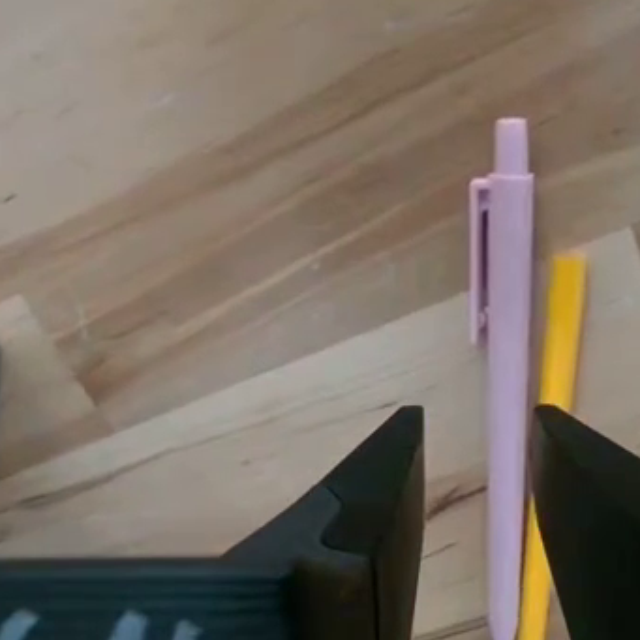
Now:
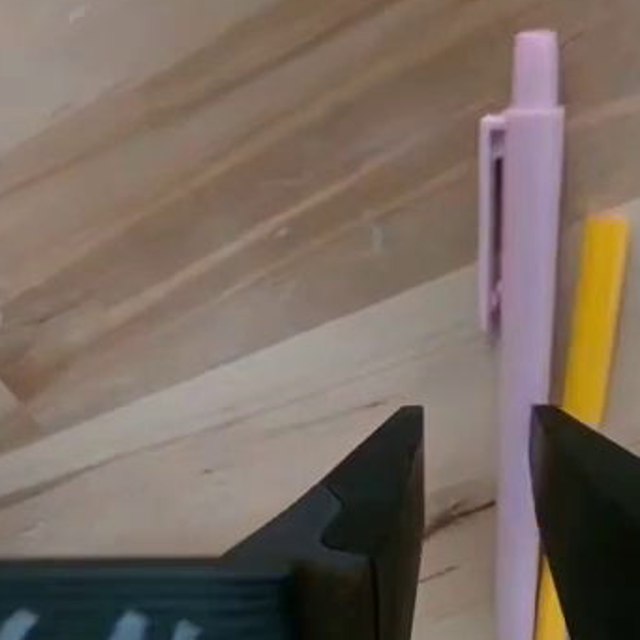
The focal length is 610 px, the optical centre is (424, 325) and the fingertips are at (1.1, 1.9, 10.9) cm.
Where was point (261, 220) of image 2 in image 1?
[299, 257]
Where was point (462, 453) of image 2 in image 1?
[459, 446]
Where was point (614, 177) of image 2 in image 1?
[574, 224]
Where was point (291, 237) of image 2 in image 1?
[322, 270]
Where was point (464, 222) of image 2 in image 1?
[458, 259]
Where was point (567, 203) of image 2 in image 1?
[538, 246]
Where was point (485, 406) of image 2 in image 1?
[476, 405]
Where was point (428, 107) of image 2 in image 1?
[430, 171]
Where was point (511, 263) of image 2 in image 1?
[495, 292]
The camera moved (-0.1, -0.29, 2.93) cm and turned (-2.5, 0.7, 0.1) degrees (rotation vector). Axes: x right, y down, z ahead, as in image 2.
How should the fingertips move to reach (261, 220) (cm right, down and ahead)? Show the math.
Same point in image 1: (299, 257)
Lens distortion: small
Without the rotation = (299, 257) rotated by (2.5, -0.7, -0.1) degrees = (290, 230)
Parallax in x = 290 - 261 = 29 px
Pixels from centre = 290 - 424 = -134 px
Depth = (focal length × move right - pixels from centre × move ahead) / parallax = (610 × (-0.1) - (-134) × 2.93) / 29 = (-61 - (-392.62)) / 29 = 331.62 / 29 = 11.4 cm
Right of the camera = (x - centre x) × depth / focal length = (261 - 424) × 11.4 / 610 = -3.0 cm
Down from the camera = (y - centre y) × depth / focal length = (220 - 325) × 11.4 / 610 = -2.0 cm
From the fingertips = (right, down, depth) - fingertips = (-3.0, -2.0, 11.4) - (1.1, 1.9, 10.9) = (-4.1, -3.9, 0.5) cm
Is that point where the fingertips would close? no
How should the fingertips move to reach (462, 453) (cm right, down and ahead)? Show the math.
Same point in image 1: (459, 446)
Lens distortion: small
Without the rotation = (459, 446) rotated by (2.5, -0.7, -0.1) degrees = (451, 418)
Parallax in y = 418 - 453 = -35 px
Pixels from centre = 418 - 325 = 93 px
Depth = (focal length × move down - pixels from centre × move ahead) / parallax = (610 × (-0.29) - 93 × 2.93) / (-35) = (-176.9 - 272.49) / (-35) = -449.39 / (-35) = 12.8 cm
Right of the camera = (x - centre x) × depth / focal length = (462 - 424) × 12.8 / 610 = 0.8 cm
Down from the camera = (y - centre y) × depth / focal length = (453 - 325) × 12.8 / 610 = 2.7 cm
From the fingertips = (right, down, depth) - fingertips = (0.8, 2.7, 12.8) - (1.1, 1.9, 10.9) = (-0.3, 0.8, 1.9) cm
Is that point where the fingertips would close? maybe
